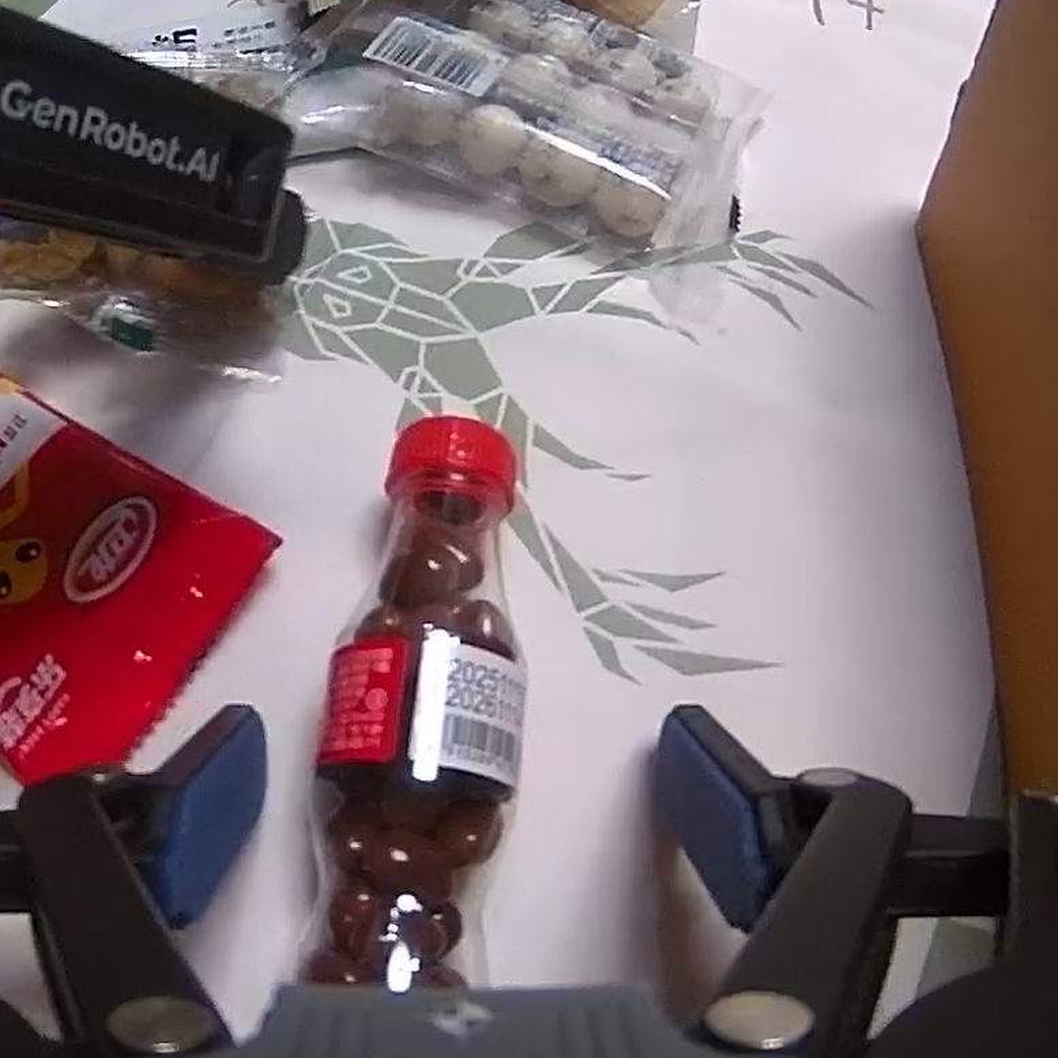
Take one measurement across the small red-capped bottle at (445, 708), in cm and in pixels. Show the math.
Real span ≈ 2.6 cm
Edges: (328, 691), (522, 719)
Apparent span = √((522 - 328)² + (719 - 691)²) = 196 px
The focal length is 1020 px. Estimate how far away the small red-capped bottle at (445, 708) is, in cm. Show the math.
Depth = focal length × real span / apparent span = 1020 × 2.6 / 196 = 13.5 cm
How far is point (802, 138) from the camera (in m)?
0.242
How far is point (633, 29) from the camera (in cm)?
23.0
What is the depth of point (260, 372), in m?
0.206
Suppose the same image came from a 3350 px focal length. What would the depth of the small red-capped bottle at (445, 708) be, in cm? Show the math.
Depth = focal length × real span / apparent span = 3350 × 2.6 / 196 = 44.4 cm
